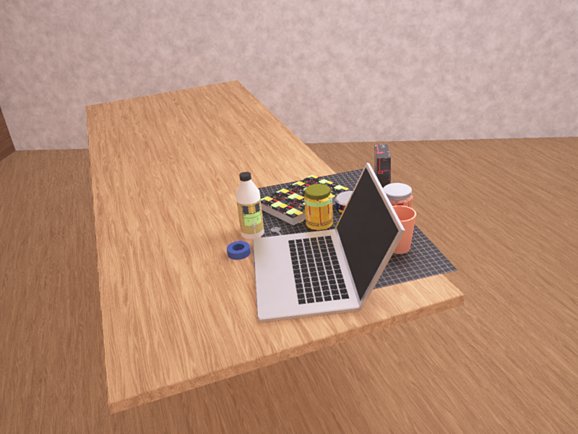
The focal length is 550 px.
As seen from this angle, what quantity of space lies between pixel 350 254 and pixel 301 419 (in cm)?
80.1

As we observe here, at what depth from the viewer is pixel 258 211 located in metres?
1.434

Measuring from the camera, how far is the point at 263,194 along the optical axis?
5.527ft

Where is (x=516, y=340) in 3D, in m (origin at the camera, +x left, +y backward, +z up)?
(-0.860, -2.071, -0.465)

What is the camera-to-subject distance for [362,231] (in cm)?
126.5

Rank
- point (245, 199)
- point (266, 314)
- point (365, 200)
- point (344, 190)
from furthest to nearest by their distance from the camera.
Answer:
1. point (344, 190)
2. point (245, 199)
3. point (365, 200)
4. point (266, 314)

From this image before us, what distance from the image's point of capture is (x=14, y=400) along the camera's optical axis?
6.590 ft

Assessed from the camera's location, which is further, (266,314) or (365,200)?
(365,200)

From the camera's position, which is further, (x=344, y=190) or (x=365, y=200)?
(x=344, y=190)

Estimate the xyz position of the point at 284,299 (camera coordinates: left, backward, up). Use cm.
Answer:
(1.0, -120.7, -18.2)

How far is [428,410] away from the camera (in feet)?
5.982

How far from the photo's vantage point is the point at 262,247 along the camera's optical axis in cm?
139.8

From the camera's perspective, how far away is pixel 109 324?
1.200 m

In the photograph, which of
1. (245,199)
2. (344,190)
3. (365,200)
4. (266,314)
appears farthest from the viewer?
(344,190)

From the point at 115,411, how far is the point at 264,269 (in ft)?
1.511

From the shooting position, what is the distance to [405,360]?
202.6cm

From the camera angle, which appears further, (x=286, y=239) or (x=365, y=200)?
(x=286, y=239)

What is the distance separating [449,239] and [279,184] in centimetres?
128.7

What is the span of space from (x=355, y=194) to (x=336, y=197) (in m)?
0.182

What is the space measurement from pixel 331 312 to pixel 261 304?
0.153m

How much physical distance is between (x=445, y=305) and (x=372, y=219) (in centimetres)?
24.3

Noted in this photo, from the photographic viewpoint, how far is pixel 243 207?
141.7 cm

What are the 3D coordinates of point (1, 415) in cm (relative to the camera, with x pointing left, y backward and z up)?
(102.0, -195.0, -70.5)
